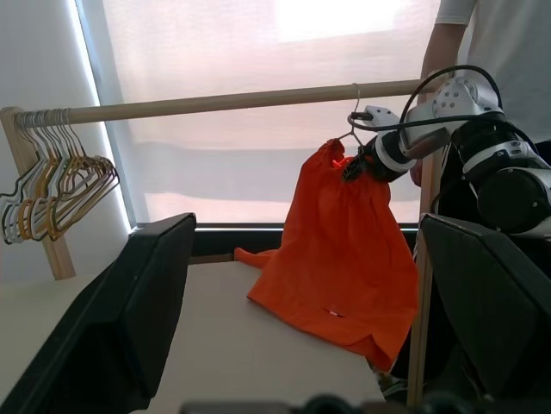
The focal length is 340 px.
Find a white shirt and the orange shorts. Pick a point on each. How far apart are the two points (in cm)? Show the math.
White shirt: pixel (499, 34), depth ≈ 61.1 cm
Orange shorts: pixel (344, 250), depth ≈ 56.8 cm
Offset across the image ≈ 48.7 cm
Depth offset = 61.1 − 56.8 = 4.3 cm
Total distance = √(offset across the image² + depth offset²) = √(48.7² + 4.3²) = 48.9 cm
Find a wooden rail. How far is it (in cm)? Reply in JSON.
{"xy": [214, 102], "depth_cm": 59.6}
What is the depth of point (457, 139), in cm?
37.0
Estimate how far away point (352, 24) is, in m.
1.060
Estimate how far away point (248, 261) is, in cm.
66.4
